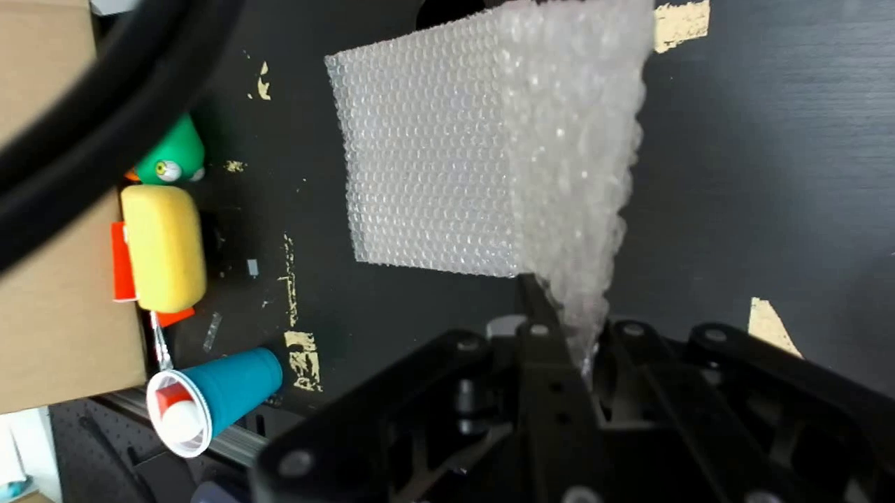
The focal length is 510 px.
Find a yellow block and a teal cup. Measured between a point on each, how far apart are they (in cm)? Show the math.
Yellow block: at (159, 210), depth ≈ 58.5 cm
Teal cup: at (238, 379), depth ≈ 59.6 cm
Offset across the image ≈ 21.3 cm
Depth offset = 59.6 − 58.5 = 1.1 cm
Straight-line distance = √(offset across the image² + depth offset²) = √(21.3² + 1.1²) = 21.3 cm
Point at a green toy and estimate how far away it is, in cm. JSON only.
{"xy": [169, 165], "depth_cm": 59.0}
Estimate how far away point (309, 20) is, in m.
0.51
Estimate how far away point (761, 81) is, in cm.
35.3
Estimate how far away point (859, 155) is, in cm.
33.8
